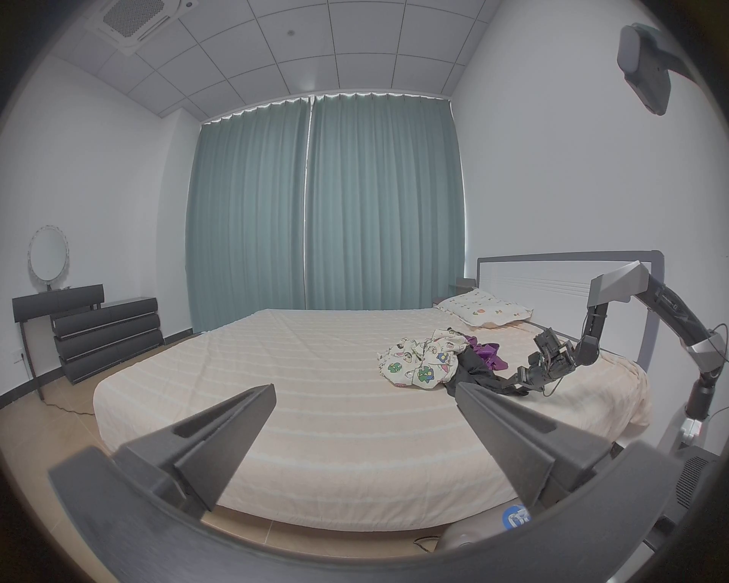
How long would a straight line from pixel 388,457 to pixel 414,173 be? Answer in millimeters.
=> 2259 mm
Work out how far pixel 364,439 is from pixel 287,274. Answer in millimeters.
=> 1886 mm
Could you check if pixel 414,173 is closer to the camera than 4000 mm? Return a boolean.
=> true
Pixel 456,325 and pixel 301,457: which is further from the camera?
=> pixel 456,325
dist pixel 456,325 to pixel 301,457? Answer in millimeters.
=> 1106 mm
